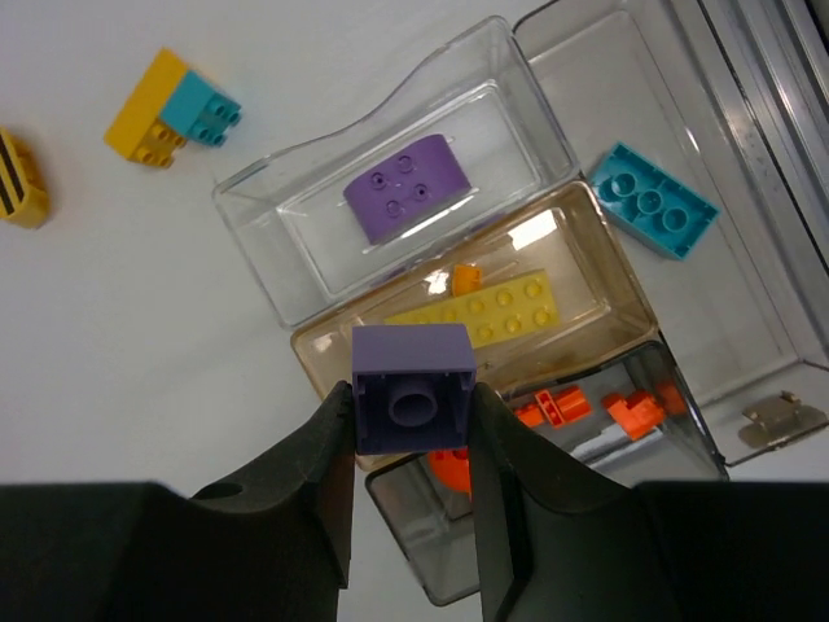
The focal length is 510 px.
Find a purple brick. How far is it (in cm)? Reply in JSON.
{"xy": [412, 372], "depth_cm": 13.3}
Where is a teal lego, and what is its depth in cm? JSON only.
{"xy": [200, 110], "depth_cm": 27.5}
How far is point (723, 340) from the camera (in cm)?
28.7
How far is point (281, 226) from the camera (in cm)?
30.9
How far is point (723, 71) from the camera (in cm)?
27.1
